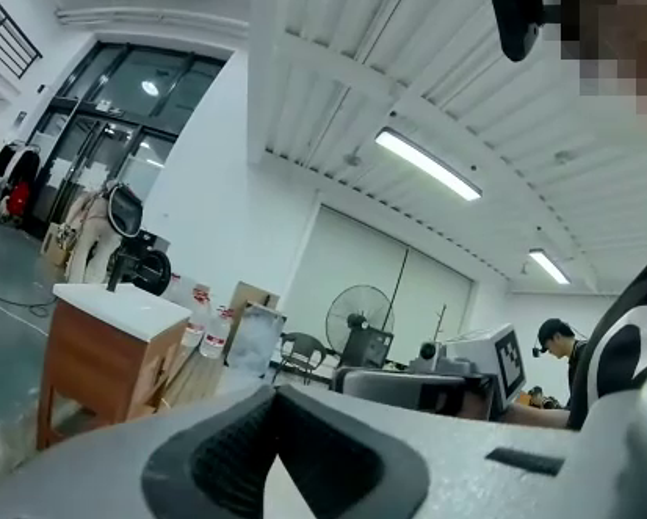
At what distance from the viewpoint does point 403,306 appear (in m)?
4.00

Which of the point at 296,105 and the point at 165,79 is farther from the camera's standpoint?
the point at 165,79

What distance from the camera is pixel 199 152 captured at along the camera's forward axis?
3045mm

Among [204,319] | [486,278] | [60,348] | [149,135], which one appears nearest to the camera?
[60,348]

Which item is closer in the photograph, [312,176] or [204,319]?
[204,319]

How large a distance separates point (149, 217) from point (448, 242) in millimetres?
4993

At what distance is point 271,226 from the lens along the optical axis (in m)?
3.30

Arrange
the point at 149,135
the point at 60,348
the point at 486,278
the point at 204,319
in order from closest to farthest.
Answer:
the point at 60,348
the point at 204,319
the point at 149,135
the point at 486,278

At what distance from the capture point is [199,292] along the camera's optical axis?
2480 millimetres

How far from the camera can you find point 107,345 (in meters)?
0.54

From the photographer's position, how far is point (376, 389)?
0.16 meters

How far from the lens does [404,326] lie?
397.4 cm

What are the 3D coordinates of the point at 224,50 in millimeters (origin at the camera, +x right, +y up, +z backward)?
(-1633, 3985, -3381)

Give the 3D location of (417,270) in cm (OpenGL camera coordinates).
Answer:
(164.9, -18.3, -415.7)

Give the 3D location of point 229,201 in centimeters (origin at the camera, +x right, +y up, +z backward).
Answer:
(-130.8, 84.3, -313.4)

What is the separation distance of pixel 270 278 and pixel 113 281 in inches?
96.75

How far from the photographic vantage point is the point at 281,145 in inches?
121.15

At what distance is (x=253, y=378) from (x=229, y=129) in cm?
355.3

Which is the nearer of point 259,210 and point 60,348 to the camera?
point 60,348

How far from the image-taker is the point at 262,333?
264.9cm

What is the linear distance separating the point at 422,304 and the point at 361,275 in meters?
1.33

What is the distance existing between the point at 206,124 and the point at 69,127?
114.12 inches

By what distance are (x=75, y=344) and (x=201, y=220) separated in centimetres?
276.3
